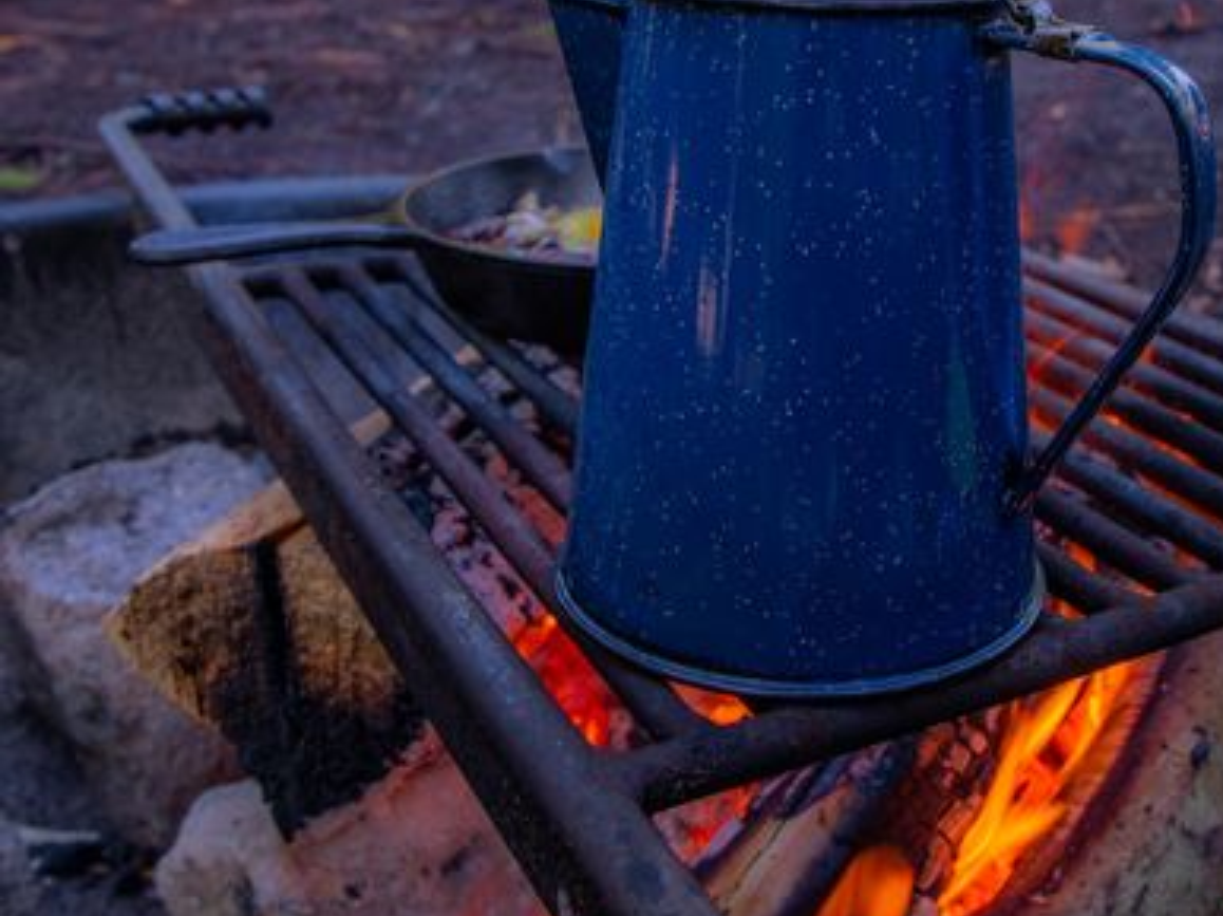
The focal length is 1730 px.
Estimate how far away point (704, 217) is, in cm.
44.3
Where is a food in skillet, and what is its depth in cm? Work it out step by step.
Position in the image: (537, 229)
Edges: (454, 229), (597, 229)
Size in the image = 597 - 454 = 143 px
Physical size ≈ 5.6 cm
Depth = focal length * physical size / size in the image = 1730 * 5.6 / 143 = 67.7 cm
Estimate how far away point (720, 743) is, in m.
0.433
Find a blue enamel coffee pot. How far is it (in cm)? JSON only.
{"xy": [819, 280], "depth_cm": 43.6}
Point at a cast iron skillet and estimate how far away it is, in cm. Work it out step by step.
Position in the image: (435, 245)
Edges: (140, 236), (590, 261)
Size in the image = sqrt((590 - 140)^2 + (261 - 236)^2) = 451 px
Physical size ≈ 16.4 cm
Depth = focal length * physical size / size in the image = 1730 * 16.4 / 451 = 62.9 cm
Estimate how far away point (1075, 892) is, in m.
0.587
